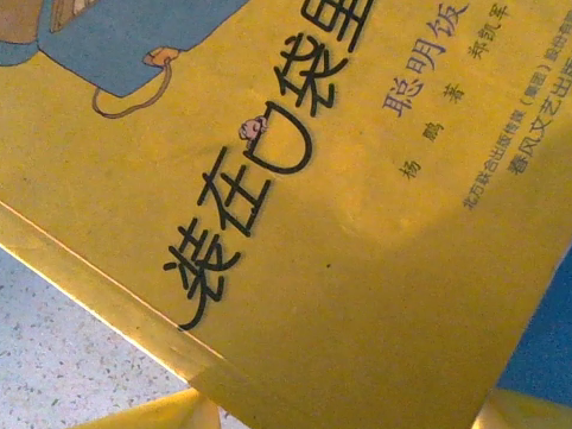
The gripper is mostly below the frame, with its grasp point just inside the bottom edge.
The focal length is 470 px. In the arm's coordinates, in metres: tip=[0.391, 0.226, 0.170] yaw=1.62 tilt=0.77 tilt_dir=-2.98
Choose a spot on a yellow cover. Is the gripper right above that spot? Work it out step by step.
Yellow cover: pixel (316, 172)
Going straight down, the gripper lands at: (344, 412)
Offset right in the picture ≈ -0.003 m
Offset up in the picture ≈ 0.044 m
Picture right, in the arm's axes = (cos(yaw), sin(yaw)) = (cos(1.62), sin(1.62)) = (-0.049, 0.999)
Picture up, in the arm's axes = (-sin(yaw), cos(yaw)) = (-0.999, -0.049)
Move = offset right × picture right + offset up × picture up = -0.003 × (-0.049, 0.999) + 0.044 × (-0.999, -0.049) = (-0.044, -0.005) m
Target = tip + move = (0.391, 0.226) + (-0.044, -0.005) = (0.347, 0.221) m
Length of the move = √((-0.044)² + (-0.005)²) = 0.044 m
Lined up (within 0.02 m)? 0.044 ≥ 0.02, so no
